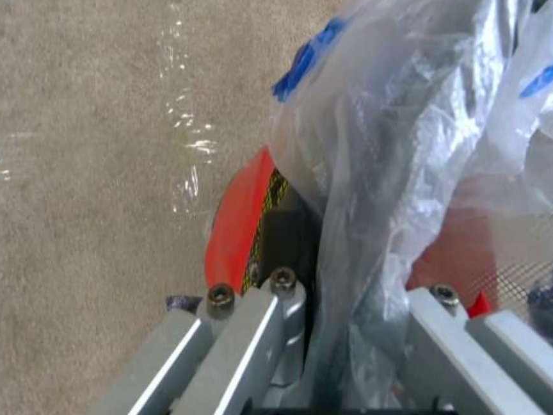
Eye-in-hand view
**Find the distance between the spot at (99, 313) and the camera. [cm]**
38 centimetres

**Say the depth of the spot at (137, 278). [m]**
0.39 metres

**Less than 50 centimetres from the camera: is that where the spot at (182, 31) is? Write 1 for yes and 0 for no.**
1

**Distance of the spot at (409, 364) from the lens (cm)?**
9 centimetres

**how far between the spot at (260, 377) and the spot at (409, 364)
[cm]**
4 centimetres

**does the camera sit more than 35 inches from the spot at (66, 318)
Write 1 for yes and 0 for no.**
0

